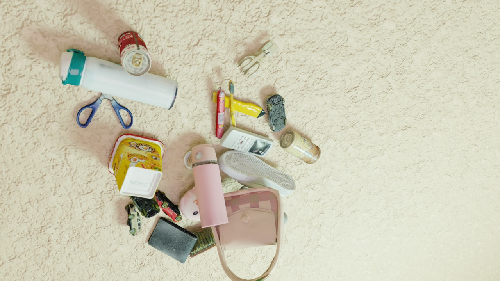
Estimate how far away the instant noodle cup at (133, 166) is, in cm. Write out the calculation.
Edges: (136, 135), (136, 196)
Actual span across the view ≈ 14.1 cm
Apparent span = 196 − 135 = 61 px
Focal length ≈ 360 px
Distance = focal length × actual span ÷ apparent span = 360 × 14.1 ÷ 61 = 83.2 cm
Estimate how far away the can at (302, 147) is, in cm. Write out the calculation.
Edges: (281, 135), (319, 158)
Actual span across the view ≈ 12.1 cm
Apparent span = √((319 − 281)² + (158 − 135)²) = 44 px
Distance = focal length × actual span ÷ apparent span = 360 × 12.1 ÷ 44 = 99.0 cm
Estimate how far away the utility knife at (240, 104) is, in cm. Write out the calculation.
Edges: (212, 95), (264, 114)
Actual span across the view ≈ 13.7 cm
Apparent span = √((264 − 212)² + (114 − 95)²) = 55 px
Distance = focal length × actual span ÷ apparent span = 360 × 13.7 ÷ 55 = 89.7 cm
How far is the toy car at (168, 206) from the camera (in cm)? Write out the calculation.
Edges: (155, 194), (181, 220)
Actual span across the view ≈ 9.8 cm
Apparent span = √((181 − 155)² + (220 − 194)²) = 37 px
Distance = focal length × actual span ÷ apparent span = 360 × 9.8 ÷ 37 = 95.4 cm
